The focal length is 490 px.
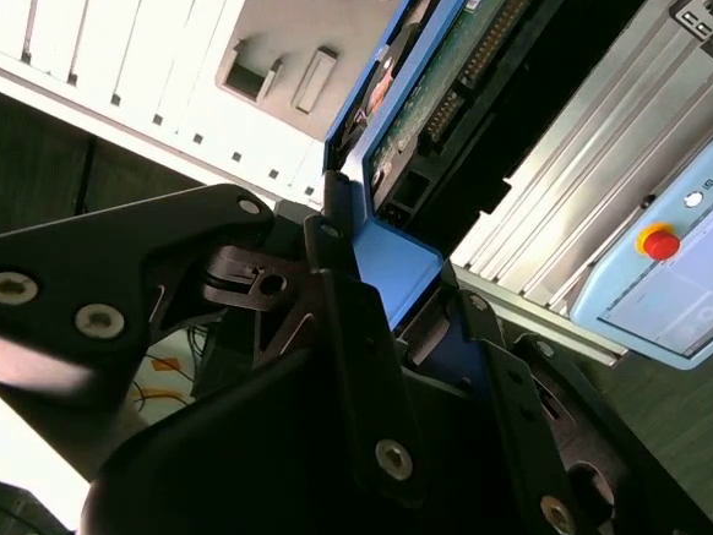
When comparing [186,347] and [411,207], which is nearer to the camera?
[411,207]

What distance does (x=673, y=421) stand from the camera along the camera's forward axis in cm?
202.0

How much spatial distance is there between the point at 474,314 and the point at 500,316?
1.621 ft

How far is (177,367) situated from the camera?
152.9 centimetres

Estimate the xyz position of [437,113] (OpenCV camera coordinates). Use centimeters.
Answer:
(2.1, -3.9, 12.2)

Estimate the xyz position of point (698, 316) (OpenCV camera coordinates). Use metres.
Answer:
(0.396, 0.057, 0.566)

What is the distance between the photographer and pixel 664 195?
0.47 meters

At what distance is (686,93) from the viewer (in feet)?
1.49

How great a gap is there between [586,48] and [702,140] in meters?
0.48

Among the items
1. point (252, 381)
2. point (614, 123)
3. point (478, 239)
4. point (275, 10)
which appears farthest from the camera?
point (478, 239)

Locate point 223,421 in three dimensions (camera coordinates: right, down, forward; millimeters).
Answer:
(-18, 21, 67)

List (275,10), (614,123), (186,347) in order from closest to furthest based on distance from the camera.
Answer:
(275,10), (614,123), (186,347)

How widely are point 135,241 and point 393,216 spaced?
7.0cm

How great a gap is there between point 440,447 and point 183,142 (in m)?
0.45

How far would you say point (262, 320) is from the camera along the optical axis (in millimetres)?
110

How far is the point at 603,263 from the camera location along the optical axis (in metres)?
0.51

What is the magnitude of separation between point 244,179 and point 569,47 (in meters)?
0.41

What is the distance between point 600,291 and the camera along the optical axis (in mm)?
526

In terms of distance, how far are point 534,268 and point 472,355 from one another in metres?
0.48

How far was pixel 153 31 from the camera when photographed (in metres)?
0.41

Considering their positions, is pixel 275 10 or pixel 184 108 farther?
pixel 184 108

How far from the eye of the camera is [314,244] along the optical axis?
0.359 feet

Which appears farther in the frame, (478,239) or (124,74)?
(478,239)
